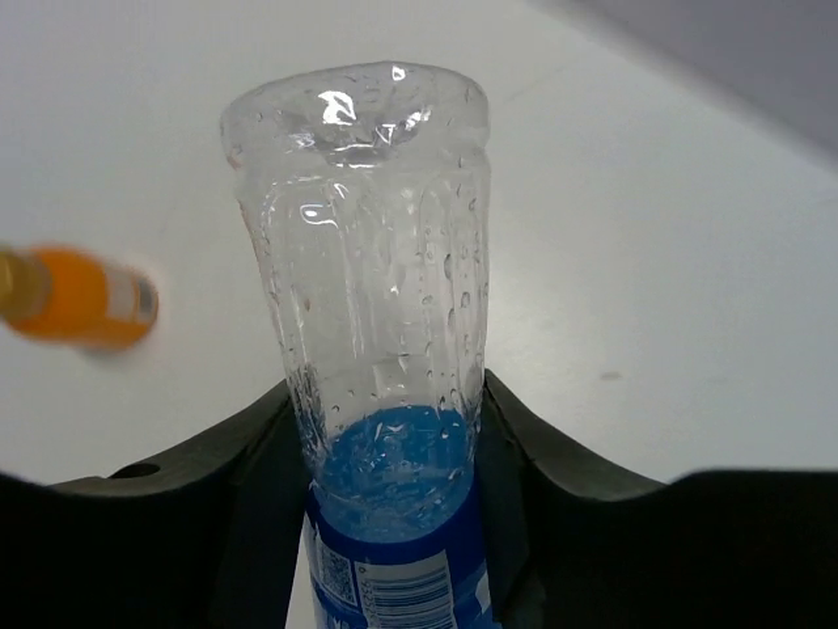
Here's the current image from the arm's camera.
Prompt: What is the separation between the fingertips and the orange bottle in cm?
Response: About 26.7 centimeters

